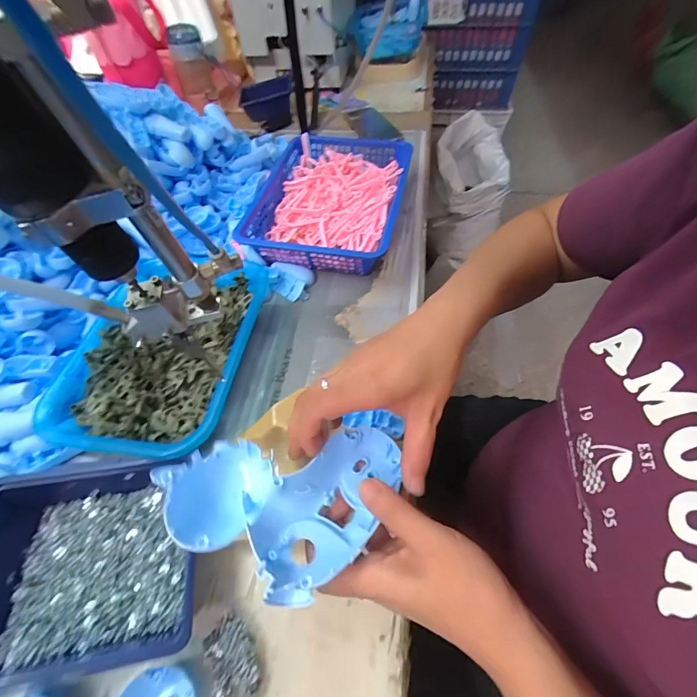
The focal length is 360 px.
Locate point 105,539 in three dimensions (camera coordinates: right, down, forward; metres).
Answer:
(-0.214, 0.168, 0.315)

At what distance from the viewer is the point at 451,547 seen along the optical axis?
21.2 cm

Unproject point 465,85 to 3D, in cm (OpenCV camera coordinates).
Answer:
(43.0, -96.4, 132.8)

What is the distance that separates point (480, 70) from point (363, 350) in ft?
4.93

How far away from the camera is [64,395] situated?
37.5 cm

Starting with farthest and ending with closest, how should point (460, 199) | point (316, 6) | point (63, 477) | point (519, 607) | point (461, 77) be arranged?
point (461, 77), point (460, 199), point (316, 6), point (63, 477), point (519, 607)

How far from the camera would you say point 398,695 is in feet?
0.88

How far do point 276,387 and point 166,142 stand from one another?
15.95 inches

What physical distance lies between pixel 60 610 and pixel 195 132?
59.1 centimetres

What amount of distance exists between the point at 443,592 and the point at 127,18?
100.3cm

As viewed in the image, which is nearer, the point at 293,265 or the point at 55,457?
the point at 55,457

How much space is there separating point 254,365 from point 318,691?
0.996 feet

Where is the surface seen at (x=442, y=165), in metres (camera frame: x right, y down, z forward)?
(0.269, -0.528, 1.041)

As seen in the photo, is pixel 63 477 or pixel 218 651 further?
pixel 63 477

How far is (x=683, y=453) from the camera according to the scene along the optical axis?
0.592 ft

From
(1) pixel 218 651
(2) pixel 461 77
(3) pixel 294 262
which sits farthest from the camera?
(2) pixel 461 77

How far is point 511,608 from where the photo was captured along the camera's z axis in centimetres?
19.2

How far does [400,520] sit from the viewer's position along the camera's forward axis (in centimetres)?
22.3

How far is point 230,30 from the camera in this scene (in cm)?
85.6

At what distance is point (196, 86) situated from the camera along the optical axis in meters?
0.85

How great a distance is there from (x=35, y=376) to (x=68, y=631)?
246mm

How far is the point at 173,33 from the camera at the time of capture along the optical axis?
0.72m

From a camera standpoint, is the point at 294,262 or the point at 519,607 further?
the point at 294,262
